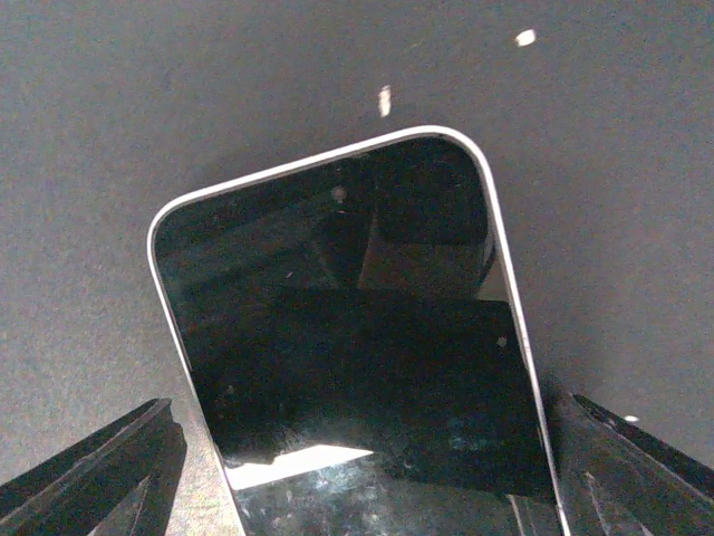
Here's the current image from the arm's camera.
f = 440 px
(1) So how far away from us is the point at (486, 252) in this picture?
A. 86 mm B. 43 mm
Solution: A. 86 mm
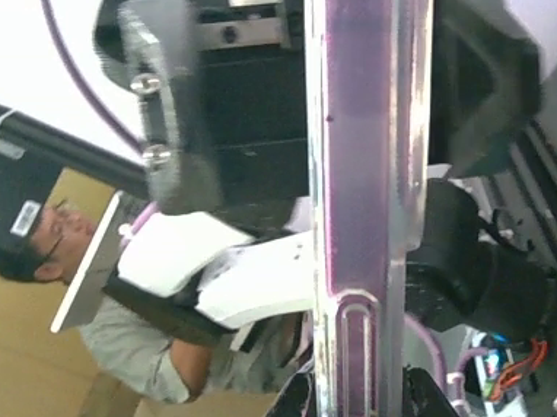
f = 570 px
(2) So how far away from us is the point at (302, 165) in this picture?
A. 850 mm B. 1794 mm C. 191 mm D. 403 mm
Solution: C. 191 mm
